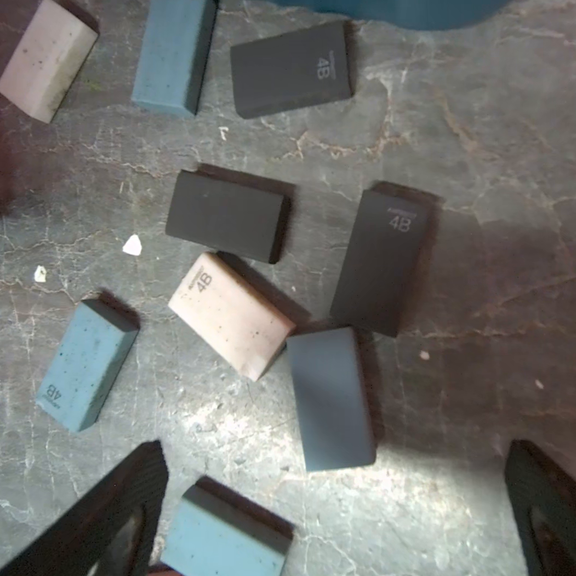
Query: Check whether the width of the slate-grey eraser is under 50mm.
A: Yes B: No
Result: A
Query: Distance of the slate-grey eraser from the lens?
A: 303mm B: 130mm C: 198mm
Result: B
